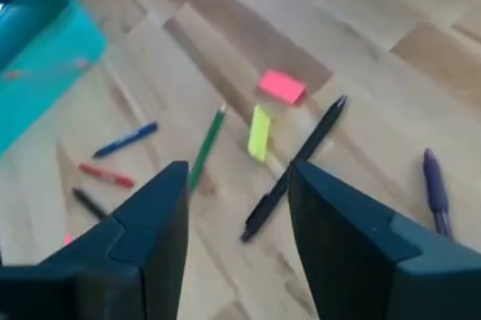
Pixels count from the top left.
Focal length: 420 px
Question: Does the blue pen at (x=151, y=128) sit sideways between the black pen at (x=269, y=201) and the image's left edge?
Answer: Yes

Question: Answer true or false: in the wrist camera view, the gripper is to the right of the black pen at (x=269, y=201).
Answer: False

